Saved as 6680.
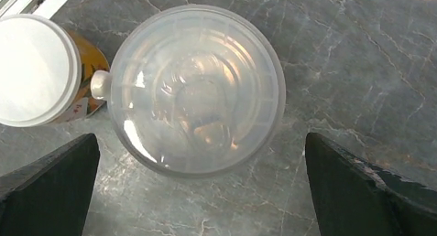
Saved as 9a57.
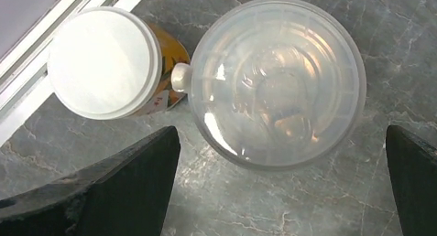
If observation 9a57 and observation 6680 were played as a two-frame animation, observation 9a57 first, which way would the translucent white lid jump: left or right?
left
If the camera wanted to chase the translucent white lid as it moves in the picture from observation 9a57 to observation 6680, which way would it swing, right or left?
left
